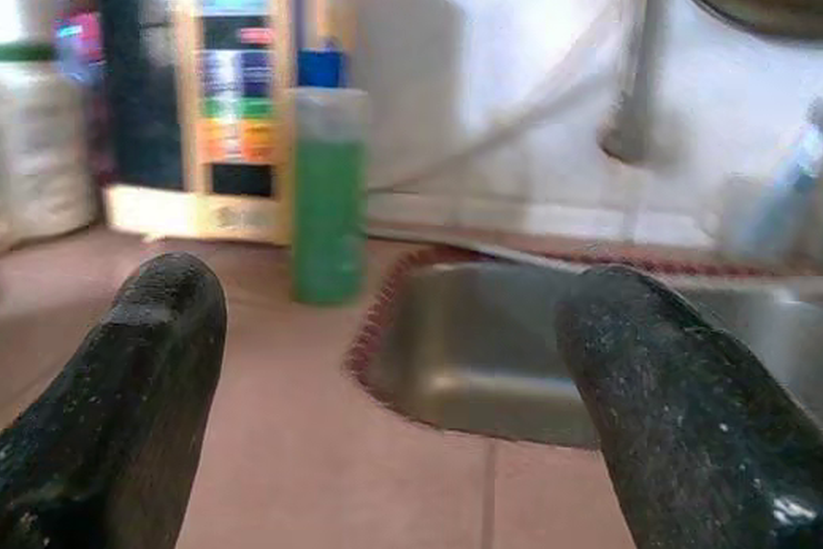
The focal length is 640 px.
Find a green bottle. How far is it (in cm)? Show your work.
Pixel: (325, 194)
Edges: (328, 303), (331, 51)
Size in the image = √((331 - 328)² + (303 - 51)²) = 252 px
Actual size ≈ 19.4 cm
Distance from the camera = focal length × actual size / size in the image = 640 × 19.4 / 252 = 49.3 cm
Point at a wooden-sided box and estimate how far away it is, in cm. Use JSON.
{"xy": [233, 75], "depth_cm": 55.4}
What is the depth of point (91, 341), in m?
0.07
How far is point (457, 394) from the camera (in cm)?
65.7
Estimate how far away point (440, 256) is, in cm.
65.4
